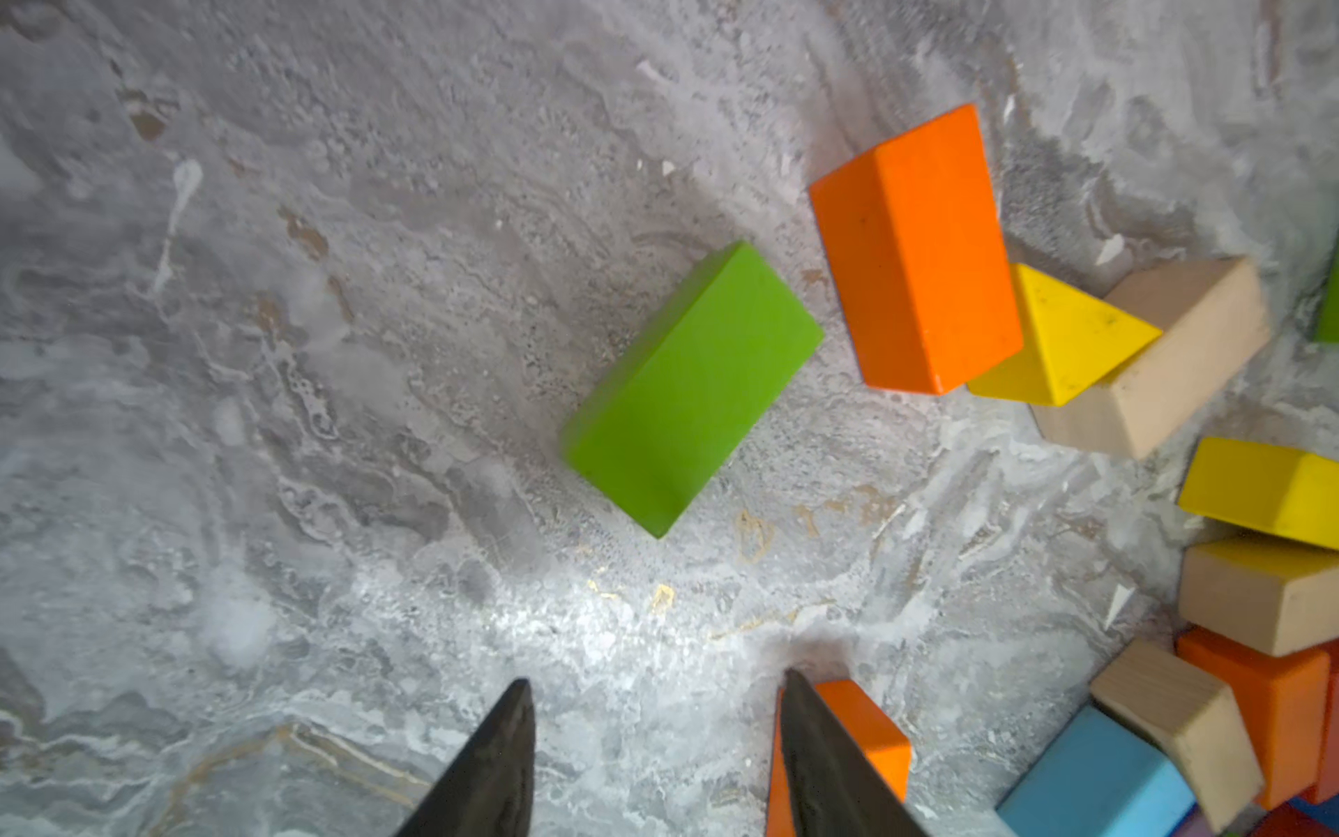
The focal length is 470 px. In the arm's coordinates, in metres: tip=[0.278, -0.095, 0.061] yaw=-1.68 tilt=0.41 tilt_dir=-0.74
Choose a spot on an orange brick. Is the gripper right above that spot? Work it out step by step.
Orange brick: pixel (916, 249)
Going straight down, the gripper lands at: (621, 591)
Gap right in the image ~ 0.066 m
Gap up in the image ~ 0.087 m
Image right, in the arm's axes = (cos(yaw), sin(yaw)) = (cos(-1.68), sin(-1.68)) = (-0.109, -0.994)
Image up, in the arm's axes = (-sin(yaw), cos(yaw)) = (0.994, -0.109)
Move = gap right * image right + gap up * image up = 0.066 * (-0.109, -0.994) + 0.087 * (0.994, -0.109) = (0.079, -0.075) m
New position = tip + move = (0.278, -0.095) + (0.079, -0.075) = (0.357, -0.170) m
Distance to move = sqrt(0.079**2 + (-0.075)**2) = 0.109 m
Lined up (within 0.02 m)? 0.109 >= 0.02, so no
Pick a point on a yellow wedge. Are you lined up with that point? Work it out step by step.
Yellow wedge: pixel (1066, 340)
Going straight down, the gripper lands at: (621, 591)
Gap right in the image ~ 0.116 m
Gap up in the image ~ 0.067 m
Image right, in the arm's axes = (cos(yaw), sin(yaw)) = (cos(-1.68), sin(-1.68)) = (-0.109, -0.994)
Image up, in the arm's axes = (-sin(yaw), cos(yaw)) = (0.994, -0.109)
Move = gap right * image right + gap up * image up = 0.116 * (-0.109, -0.994) + 0.067 * (0.994, -0.109) = (0.054, -0.123) m
New position = tip + move = (0.278, -0.095) + (0.054, -0.123) = (0.332, -0.218) m
Distance to move = sqrt(0.054**2 + (-0.123)**2) = 0.134 m
Lined up (within 0.02 m)? 0.134 >= 0.02, so no
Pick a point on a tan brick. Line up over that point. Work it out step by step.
Tan brick: pixel (1167, 362)
Going straight down, the gripper lands at: (621, 591)
Gap right in the image ~ 0.154 m
Gap up in the image ~ 0.061 m
Image right, in the arm's axes = (cos(yaw), sin(yaw)) = (cos(-1.68), sin(-1.68)) = (-0.109, -0.994)
Image up, in the arm's axes = (-sin(yaw), cos(yaw)) = (0.994, -0.109)
Move = gap right * image right + gap up * image up = 0.154 * (-0.109, -0.994) + 0.061 * (0.994, -0.109) = (0.044, -0.160) m
New position = tip + move = (0.278, -0.095) + (0.044, -0.160) = (0.322, -0.255) m
Distance to move = sqrt(0.044**2 + (-0.160)**2) = 0.166 m
Lined up before the move (within 0.02 m)? 0.166 >= 0.02, so no
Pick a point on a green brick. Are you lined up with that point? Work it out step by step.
Green brick: pixel (691, 387)
Going straight down, the gripper lands at: (621, 591)
Gap right in the image ~ 0.011 m
Gap up in the image ~ 0.058 m
Image right, in the arm's axes = (cos(yaw), sin(yaw)) = (cos(-1.68), sin(-1.68)) = (-0.109, -0.994)
Image up, in the arm's axes = (-sin(yaw), cos(yaw)) = (0.994, -0.109)
Move = gap right * image right + gap up * image up = 0.011 * (-0.109, -0.994) + 0.058 * (0.994, -0.109) = (0.056, -0.017) m
New position = tip + move = (0.278, -0.095) + (0.056, -0.017) = (0.334, -0.112) m
Distance to move = sqrt(0.056**2 + (-0.017)**2) = 0.059 m
Lined up (within 0.02 m)? 0.059 >= 0.02, so no
